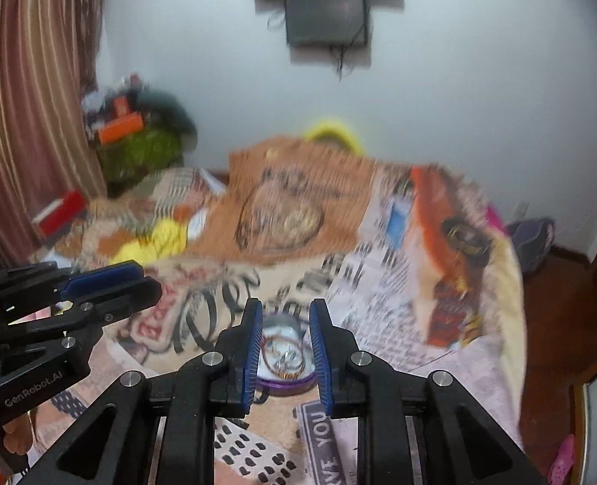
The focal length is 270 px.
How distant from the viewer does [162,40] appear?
1.189m

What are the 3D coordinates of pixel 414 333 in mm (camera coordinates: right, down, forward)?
(152, 118, 313)

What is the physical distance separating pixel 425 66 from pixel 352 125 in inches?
20.14

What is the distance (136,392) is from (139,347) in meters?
0.307

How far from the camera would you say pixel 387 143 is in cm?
129.0

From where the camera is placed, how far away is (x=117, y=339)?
297mm

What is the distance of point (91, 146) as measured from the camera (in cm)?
128.0

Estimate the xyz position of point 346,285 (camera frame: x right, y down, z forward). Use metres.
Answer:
(0.073, 0.064, 0.397)

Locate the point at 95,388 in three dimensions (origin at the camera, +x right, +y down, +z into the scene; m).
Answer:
(-0.249, 0.184, 0.225)

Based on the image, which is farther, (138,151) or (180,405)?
(138,151)

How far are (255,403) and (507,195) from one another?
162.7cm

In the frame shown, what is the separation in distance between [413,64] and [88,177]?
2037 mm

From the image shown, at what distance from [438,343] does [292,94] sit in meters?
1.355

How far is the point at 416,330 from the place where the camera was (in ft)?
1.039

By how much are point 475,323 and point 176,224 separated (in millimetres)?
718

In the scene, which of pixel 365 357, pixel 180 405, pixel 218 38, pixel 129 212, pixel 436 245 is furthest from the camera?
pixel 218 38

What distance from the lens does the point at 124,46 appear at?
124.1 cm

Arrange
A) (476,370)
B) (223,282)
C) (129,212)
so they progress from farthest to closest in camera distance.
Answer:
(129,212)
(223,282)
(476,370)

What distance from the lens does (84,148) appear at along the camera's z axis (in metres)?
1.274

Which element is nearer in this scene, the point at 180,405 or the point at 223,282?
the point at 180,405

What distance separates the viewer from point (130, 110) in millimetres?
1163

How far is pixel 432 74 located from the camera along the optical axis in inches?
38.69

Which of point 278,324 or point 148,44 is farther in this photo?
point 148,44
